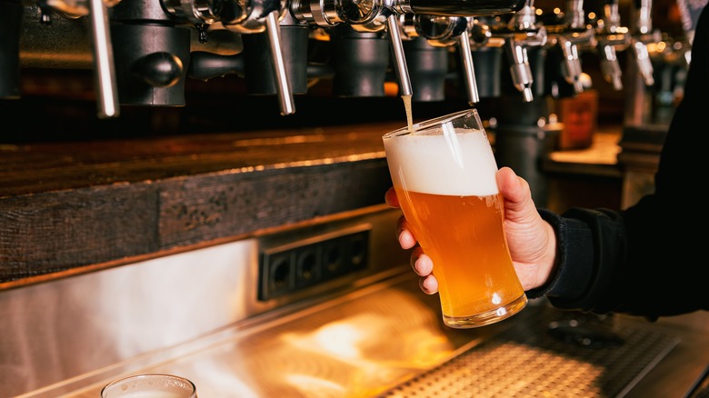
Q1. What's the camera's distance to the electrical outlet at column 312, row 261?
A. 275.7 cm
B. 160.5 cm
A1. B. 160.5 cm

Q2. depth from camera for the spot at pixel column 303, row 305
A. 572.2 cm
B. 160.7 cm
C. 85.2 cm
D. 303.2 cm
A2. B. 160.7 cm

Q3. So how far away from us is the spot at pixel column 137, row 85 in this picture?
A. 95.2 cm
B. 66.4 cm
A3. A. 95.2 cm

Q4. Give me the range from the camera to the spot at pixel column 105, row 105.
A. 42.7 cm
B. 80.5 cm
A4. B. 80.5 cm

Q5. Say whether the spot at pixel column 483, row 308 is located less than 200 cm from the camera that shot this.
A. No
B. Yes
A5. B. Yes

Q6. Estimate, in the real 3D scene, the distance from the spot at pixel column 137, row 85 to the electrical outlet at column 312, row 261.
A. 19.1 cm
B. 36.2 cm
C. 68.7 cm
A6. C. 68.7 cm

